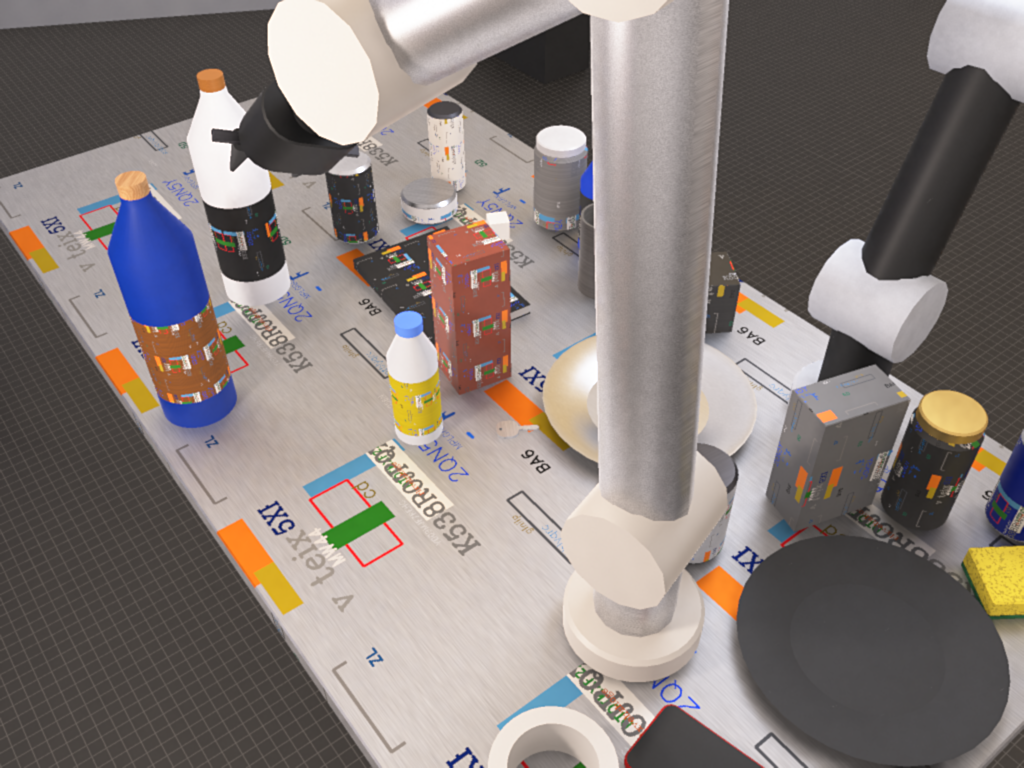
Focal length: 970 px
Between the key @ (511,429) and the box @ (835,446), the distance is 14.6in.
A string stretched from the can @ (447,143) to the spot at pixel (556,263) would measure 10.2in.
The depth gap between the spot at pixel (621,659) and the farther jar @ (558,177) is 19.6in.
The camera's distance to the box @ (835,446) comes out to 37.5in.
